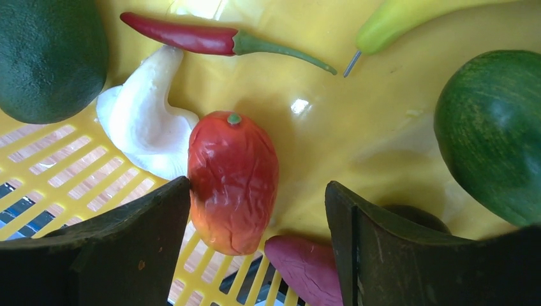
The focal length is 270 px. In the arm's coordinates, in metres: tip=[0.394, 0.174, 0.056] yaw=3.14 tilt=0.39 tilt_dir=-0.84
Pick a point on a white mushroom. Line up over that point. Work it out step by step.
White mushroom: at (147, 127)
Going straight down, the gripper lands at: (256, 184)
Gap right in the image ~ -0.063 m
Gap up in the image ~ 0.026 m
Image right, in the arm's axes = (cos(yaw), sin(yaw)) = (cos(3.14), sin(3.14)) = (-1.000, 0.002)
Image up, in the arm's axes = (-sin(yaw), cos(yaw)) = (-0.002, -1.000)
Move = gap right * image right + gap up * image up = -0.063 * (-1.000, 0.002) + 0.026 * (-0.002, -1.000) = (0.063, -0.026) m
New position = tip + move = (0.394, 0.174) + (0.063, -0.026) = (0.457, 0.148) m
Length of the move = sqrt(0.063**2 + (-0.026)**2) = 0.068 m
Already lined up (within 0.02 m)? 0.068 >= 0.02, so no
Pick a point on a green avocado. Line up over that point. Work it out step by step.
Green avocado: at (487, 116)
Going straight down, the gripper lands at: (256, 184)
Gap right in the image ~ 0.086 m
Gap up in the image ~ 0.056 m
Image right, in the arm's axes = (cos(yaw), sin(yaw)) = (cos(3.14), sin(3.14)) = (-1.000, 0.002)
Image up, in the arm's axes = (-sin(yaw), cos(yaw)) = (-0.002, -1.000)
Move = gap right * image right + gap up * image up = 0.086 * (-1.000, 0.002) + 0.056 * (-0.002, -1.000) = (-0.086, -0.056) m
New position = tip + move = (0.394, 0.174) + (-0.086, -0.056) = (0.308, 0.118) m
Length of the move = sqrt((-0.086)**2 + (-0.056)**2) = 0.103 m
Already lined up (within 0.02 m)? 0.103 >= 0.02, so no
